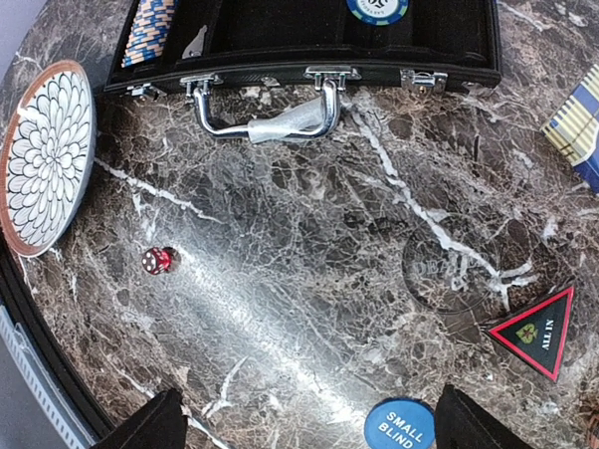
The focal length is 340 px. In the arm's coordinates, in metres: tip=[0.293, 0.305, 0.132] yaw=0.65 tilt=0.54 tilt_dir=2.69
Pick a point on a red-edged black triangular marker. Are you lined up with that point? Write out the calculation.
Red-edged black triangular marker: pixel (533, 334)
Spot straight below the gripper: (360, 327)
Offset right in the image ~ 0.109 m
Offset up in the image ~ -0.002 m
Image right, in the arm's axes = (cos(yaw), sin(yaw)) = (cos(0.65), sin(0.65)) = (0.796, 0.605)
Image up, in the arm's axes = (-sin(yaw), cos(yaw)) = (-0.605, 0.796)
Move = offset right * image right + offset up * image up = 0.109 * (0.796, 0.605) + (-0.002) * (-0.605, 0.796) = (0.088, 0.064) m
Goal = tip + move = (0.293, 0.305) + (0.088, 0.064) = (0.381, 0.369) m
Length of the move = sqrt(0.088**2 + 0.064**2) = 0.109 m
Lined up (within 0.02 m)? 0.109 >= 0.02, so no
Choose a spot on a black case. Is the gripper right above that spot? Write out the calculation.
Black case: pixel (448, 25)
Spot straight below the gripper: (360, 327)
Offset right in the image ~ 0.066 m
Offset up in the image ~ 0.194 m
Image right, in the arm's axes = (cos(yaw), sin(yaw)) = (cos(0.65), sin(0.65)) = (0.796, 0.605)
Image up, in the arm's axes = (-sin(yaw), cos(yaw)) = (-0.605, 0.796)
Move = offset right * image right + offset up * image up = 0.066 * (0.796, 0.605) + 0.194 * (-0.605, 0.796) = (-0.065, 0.194) m
Goal = tip + move = (0.293, 0.305) + (-0.065, 0.194) = (0.228, 0.499) m
Length of the move = sqrt((-0.065)**2 + 0.194**2) = 0.205 m
Lined up (within 0.02 m)? 0.205 >= 0.02, so no
